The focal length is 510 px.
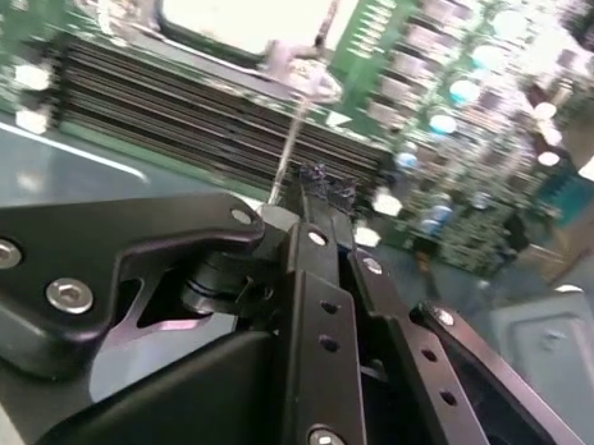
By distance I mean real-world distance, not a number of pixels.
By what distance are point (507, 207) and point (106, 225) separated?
0.190 meters

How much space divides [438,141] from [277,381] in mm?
159

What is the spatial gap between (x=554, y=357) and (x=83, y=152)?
204mm

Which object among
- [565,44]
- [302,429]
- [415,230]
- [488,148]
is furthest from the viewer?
[415,230]

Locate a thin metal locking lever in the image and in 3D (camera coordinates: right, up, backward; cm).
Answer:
(296, 125), at (0.0, 3.9, -20.9)

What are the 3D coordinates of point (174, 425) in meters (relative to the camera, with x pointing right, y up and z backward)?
(-0.016, -0.026, -0.064)

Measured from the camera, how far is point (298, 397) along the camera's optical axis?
6.7cm

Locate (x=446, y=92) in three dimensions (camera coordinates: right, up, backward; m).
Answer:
(0.056, 0.049, -0.195)

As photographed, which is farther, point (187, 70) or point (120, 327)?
point (187, 70)

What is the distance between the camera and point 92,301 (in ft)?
0.232

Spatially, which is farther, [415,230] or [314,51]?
[415,230]

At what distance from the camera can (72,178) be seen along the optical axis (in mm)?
208

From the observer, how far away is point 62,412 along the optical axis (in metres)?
0.065

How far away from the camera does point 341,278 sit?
0.398ft

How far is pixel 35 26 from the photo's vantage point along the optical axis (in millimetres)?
190

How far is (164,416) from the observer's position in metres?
0.064

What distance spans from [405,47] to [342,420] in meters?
0.149

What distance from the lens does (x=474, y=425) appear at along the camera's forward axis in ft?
0.262
